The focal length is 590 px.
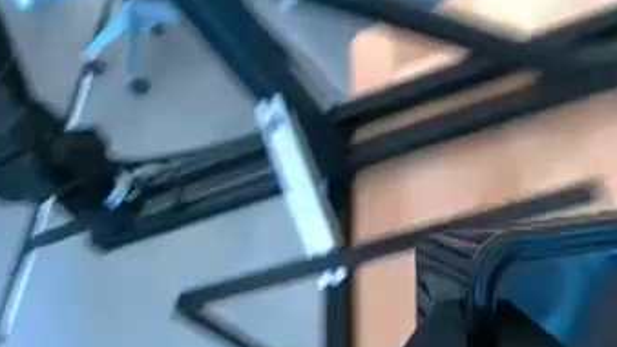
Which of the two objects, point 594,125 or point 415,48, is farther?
point 415,48

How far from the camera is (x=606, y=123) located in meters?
0.425

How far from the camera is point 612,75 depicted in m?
0.434

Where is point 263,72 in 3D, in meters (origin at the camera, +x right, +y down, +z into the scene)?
(-0.031, -0.075, 0.457)

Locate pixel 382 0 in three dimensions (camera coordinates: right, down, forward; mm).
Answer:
(53, -119, 412)

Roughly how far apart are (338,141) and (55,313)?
1672 mm

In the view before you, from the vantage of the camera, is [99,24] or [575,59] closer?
[575,59]

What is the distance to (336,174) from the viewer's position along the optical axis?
51.9 cm

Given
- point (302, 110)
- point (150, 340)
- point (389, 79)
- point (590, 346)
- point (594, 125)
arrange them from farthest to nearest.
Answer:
point (150, 340), point (389, 79), point (302, 110), point (594, 125), point (590, 346)

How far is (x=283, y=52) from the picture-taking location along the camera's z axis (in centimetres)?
46.8

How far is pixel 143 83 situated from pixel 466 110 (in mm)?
2325

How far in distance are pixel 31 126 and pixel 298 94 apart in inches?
9.49

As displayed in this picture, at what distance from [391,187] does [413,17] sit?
0.488ft

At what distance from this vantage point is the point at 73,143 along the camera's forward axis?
582 mm

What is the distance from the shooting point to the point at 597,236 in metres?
0.094

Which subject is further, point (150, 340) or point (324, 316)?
point (150, 340)

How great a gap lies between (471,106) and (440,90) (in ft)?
0.130

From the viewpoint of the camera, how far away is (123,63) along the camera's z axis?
2825 millimetres

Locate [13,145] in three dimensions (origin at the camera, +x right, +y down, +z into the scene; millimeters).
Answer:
(-244, -22, 545)

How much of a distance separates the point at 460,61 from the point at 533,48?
4.14 inches

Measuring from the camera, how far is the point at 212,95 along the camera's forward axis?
229.3cm

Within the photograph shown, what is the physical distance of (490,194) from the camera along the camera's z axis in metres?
0.442

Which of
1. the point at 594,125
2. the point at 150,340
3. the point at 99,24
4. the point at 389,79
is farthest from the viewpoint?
the point at 99,24
